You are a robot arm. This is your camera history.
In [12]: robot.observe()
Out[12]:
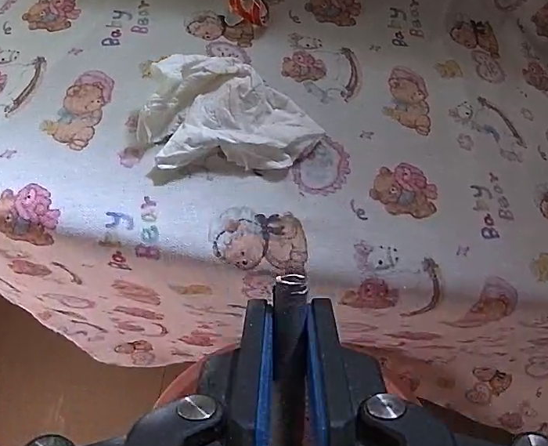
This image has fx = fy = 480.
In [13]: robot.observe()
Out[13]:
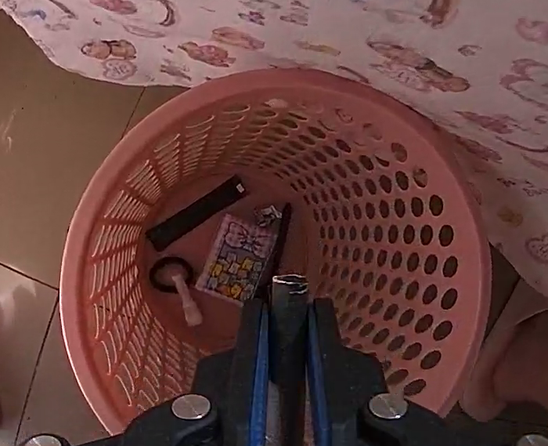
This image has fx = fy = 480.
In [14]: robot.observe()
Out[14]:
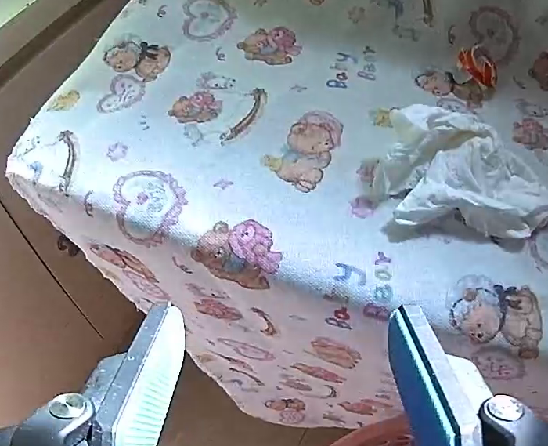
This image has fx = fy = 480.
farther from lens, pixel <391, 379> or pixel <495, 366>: pixel <391, 379>
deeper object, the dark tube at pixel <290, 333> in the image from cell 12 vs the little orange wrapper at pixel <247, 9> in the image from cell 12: the little orange wrapper
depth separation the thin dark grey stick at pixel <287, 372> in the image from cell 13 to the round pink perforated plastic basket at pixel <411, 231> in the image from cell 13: 22.5 centimeters
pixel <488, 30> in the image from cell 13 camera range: 9.8 centimeters
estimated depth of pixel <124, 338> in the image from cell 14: 57.8 centimeters
